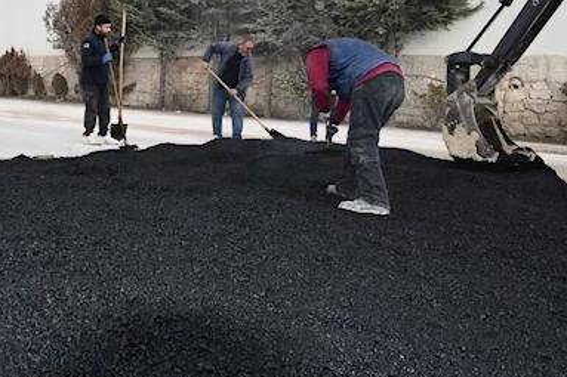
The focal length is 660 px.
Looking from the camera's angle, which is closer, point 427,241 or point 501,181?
point 427,241

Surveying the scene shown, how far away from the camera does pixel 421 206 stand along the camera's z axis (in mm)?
4136

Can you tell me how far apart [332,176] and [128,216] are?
2067 mm

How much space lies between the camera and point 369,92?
3799 millimetres

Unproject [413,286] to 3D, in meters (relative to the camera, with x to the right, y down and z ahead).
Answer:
(0.49, 0.37, 2.74)

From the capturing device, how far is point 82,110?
44.2 ft

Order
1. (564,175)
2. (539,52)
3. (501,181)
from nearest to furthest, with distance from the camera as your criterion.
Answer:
1. (501,181)
2. (564,175)
3. (539,52)

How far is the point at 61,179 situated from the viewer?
4.07m

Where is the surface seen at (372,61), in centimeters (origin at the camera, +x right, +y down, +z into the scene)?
(49, -73, 385)

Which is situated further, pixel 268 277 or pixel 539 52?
pixel 539 52

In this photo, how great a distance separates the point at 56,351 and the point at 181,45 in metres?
12.7

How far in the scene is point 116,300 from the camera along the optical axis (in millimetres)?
2197

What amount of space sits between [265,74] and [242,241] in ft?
33.6

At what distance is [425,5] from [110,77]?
19.2 feet

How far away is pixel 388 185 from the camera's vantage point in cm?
471

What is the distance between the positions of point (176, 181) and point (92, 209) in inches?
42.0

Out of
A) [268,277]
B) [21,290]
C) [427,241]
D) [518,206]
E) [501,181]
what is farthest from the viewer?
[501,181]

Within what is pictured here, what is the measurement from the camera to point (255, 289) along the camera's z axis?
249 cm

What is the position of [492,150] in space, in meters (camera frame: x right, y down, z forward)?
(1.61, -0.32, 5.58)

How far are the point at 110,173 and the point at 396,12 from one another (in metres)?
7.77

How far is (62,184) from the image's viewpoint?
12.8ft

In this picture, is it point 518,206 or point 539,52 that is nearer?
point 518,206

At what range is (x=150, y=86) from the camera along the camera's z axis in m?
14.6
